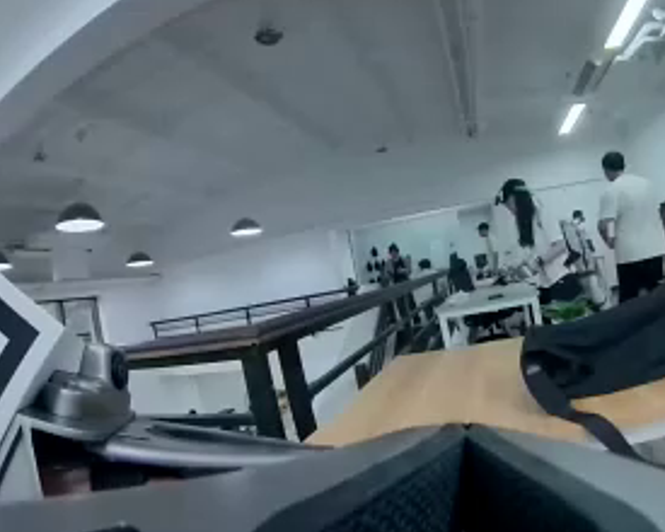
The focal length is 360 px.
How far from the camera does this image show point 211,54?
3.694m

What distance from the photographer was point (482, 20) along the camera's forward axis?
295.1cm

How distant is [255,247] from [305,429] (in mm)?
5486

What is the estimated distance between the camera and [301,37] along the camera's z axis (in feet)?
11.599

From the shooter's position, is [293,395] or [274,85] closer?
[293,395]

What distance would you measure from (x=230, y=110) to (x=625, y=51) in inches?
185.11

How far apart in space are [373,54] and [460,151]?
8.199 ft

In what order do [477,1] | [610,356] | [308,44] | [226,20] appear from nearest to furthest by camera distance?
[610,356], [477,1], [226,20], [308,44]

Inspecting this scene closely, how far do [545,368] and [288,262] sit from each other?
5639 mm

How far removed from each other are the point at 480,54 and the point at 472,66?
0.775 ft

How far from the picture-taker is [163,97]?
433.2 centimetres

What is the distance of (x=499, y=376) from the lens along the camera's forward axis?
0.874 meters

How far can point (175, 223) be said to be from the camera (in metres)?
6.899

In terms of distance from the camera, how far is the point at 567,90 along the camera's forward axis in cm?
428.9

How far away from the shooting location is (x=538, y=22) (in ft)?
9.694

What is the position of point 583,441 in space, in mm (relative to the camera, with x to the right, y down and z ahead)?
(398, 310, 481)

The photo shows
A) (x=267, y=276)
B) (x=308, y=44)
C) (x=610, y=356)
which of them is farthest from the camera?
(x=267, y=276)

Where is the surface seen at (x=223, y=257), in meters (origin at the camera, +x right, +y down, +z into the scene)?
(-1.859, -0.135, 6.492)

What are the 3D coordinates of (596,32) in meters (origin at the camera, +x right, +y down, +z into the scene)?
(2.732, -2.676, 2.868)

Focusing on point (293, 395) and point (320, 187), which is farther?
point (320, 187)

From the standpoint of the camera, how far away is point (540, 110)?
5.060 m

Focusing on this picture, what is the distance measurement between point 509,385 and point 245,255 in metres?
5.928
